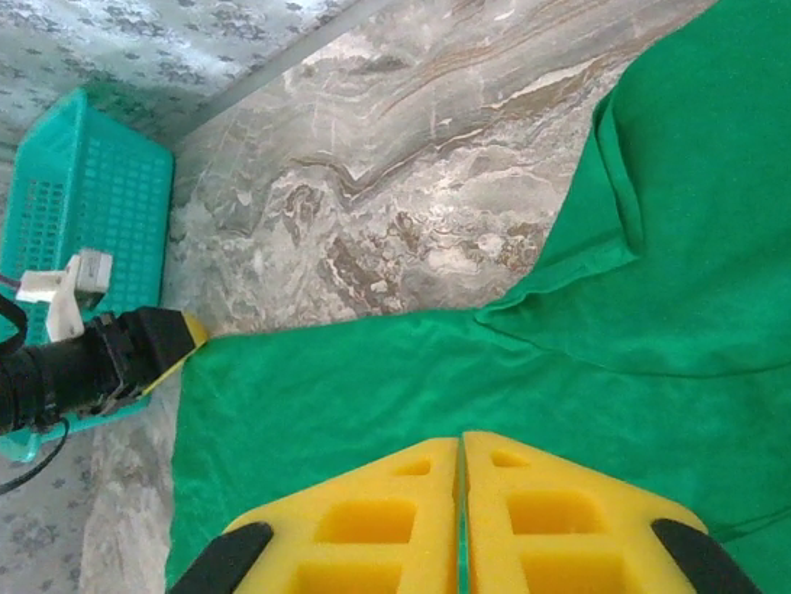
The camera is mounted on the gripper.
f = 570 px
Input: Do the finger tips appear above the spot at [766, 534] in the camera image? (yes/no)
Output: yes
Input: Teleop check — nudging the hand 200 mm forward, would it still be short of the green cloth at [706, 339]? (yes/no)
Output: no
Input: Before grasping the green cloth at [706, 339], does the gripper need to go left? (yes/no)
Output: no
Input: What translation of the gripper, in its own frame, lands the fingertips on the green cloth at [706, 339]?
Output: right: 100 mm, then down: 58 mm, then forward: 119 mm
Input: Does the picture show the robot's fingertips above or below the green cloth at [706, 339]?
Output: below
